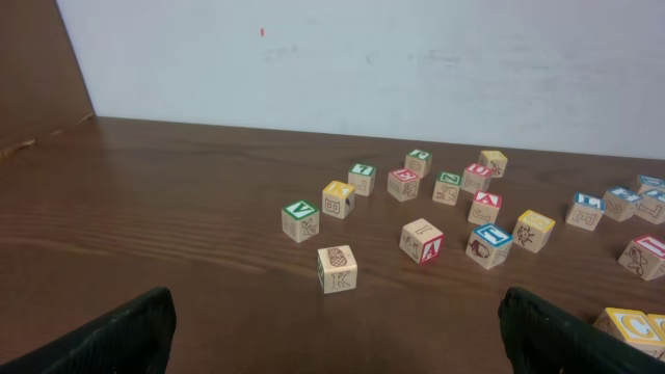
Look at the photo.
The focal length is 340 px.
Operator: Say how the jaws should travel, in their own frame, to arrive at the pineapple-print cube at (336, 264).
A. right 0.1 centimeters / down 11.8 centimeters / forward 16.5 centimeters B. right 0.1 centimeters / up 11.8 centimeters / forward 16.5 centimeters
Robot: A. right 0.1 centimeters / down 11.8 centimeters / forward 16.5 centimeters
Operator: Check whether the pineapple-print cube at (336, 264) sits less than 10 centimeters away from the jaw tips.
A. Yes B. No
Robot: B. No
